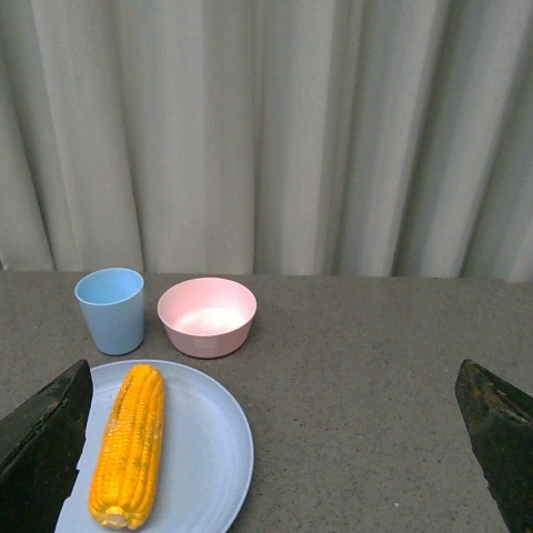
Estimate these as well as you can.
Q1. How much should the hand move in the plane normal to the approach direction to point right at the corn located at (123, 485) in centimeters? Reply in plain English.
A1. 8.6 centimeters left and 22.8 centimeters down to line up with the corn.

Q2. does the cup fall within 55 centimeters of gripper tips
True or false?
A2. True.

Q3. How far must the jaws travel forward to reach the level of the corn in centimeters? Tell me briefly.
A3. Close to 12.5 centimeters.

